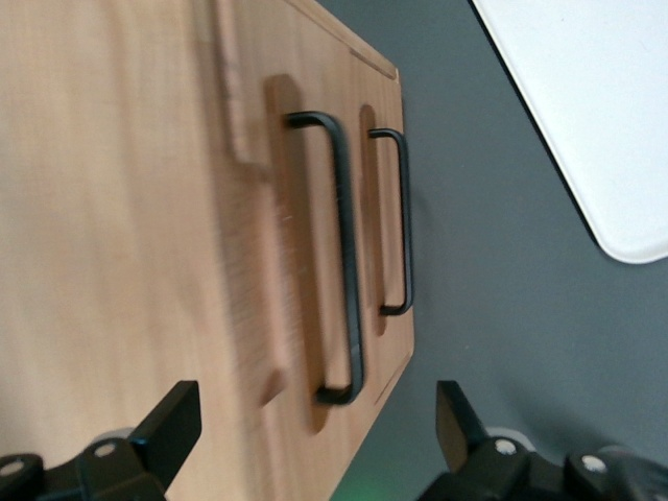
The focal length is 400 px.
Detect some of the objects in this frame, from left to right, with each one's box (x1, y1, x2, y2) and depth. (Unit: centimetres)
1. wooden cabinet: [0, 0, 413, 501]; 19.1 cm
2. white board: [473, 0, 668, 264]; 38.4 cm

